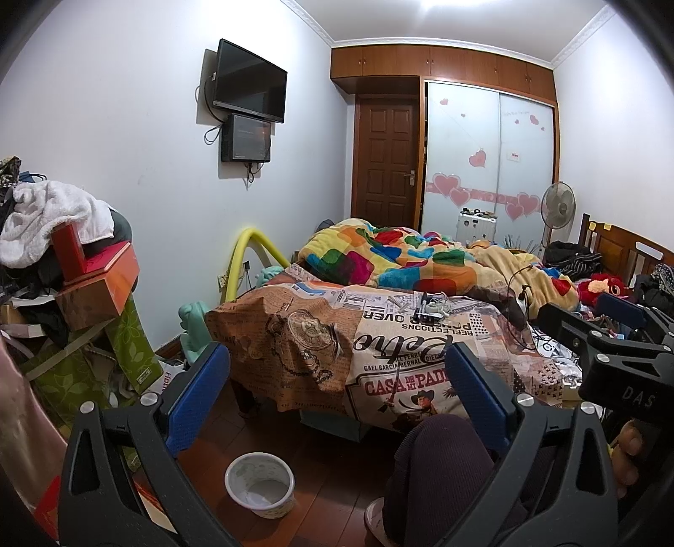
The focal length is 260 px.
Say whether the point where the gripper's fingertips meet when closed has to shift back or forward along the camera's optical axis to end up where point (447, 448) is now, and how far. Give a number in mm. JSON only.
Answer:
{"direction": "forward", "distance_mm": 171}

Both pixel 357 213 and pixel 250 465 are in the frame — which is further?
pixel 357 213

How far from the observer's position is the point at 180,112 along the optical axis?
0.904 meters

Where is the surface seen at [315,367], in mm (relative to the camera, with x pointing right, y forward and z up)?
(-53, 612, -241)

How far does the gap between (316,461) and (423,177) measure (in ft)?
8.183

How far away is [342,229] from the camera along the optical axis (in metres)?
1.303

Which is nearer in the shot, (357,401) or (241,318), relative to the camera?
(357,401)

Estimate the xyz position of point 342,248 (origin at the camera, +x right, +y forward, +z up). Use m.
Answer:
(0.024, 1.187, 0.105)

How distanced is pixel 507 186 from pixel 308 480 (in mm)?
2813

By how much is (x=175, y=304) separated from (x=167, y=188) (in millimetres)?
581

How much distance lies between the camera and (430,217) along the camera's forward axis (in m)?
2.491

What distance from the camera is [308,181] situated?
7.547 feet

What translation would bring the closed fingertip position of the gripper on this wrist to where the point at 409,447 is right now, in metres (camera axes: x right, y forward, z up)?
(0.120, 0.211, -0.257)

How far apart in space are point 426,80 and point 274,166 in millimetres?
1812

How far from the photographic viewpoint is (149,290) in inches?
38.27

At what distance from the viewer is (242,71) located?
3.525 ft

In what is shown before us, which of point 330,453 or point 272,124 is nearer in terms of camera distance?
point 330,453

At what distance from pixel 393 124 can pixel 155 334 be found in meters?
3.230

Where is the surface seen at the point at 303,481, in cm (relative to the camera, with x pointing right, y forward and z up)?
(-11.0, 62.5, -67.8)

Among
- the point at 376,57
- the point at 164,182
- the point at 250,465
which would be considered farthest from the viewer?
the point at 376,57

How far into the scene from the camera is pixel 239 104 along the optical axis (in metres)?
1.155

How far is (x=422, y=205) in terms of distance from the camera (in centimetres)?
248.9

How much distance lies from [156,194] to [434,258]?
49.54 inches

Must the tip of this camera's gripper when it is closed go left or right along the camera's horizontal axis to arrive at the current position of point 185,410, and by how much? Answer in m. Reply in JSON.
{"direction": "left", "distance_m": 0.058}

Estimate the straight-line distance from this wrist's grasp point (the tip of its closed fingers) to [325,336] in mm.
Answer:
554

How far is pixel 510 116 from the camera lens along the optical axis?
1.828 meters

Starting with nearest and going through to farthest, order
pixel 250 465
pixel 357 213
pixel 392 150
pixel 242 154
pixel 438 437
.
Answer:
pixel 438 437 → pixel 250 465 → pixel 242 154 → pixel 392 150 → pixel 357 213
